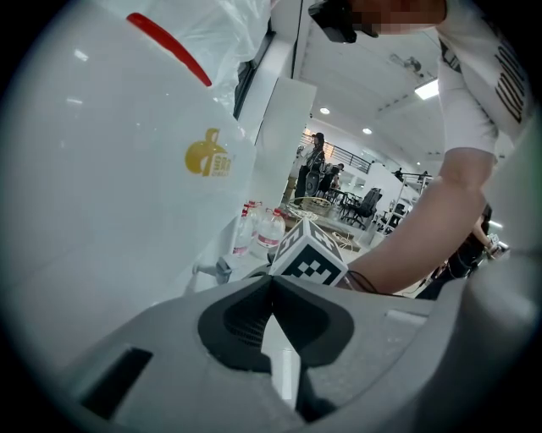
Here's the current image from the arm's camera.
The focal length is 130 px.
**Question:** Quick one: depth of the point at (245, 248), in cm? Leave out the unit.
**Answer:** 101

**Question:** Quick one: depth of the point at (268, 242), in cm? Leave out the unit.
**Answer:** 123

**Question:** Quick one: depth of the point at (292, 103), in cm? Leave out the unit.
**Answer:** 107

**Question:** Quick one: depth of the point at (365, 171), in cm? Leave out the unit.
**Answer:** 517

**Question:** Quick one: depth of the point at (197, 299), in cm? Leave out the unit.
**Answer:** 6

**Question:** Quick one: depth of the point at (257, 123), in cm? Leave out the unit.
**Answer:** 113

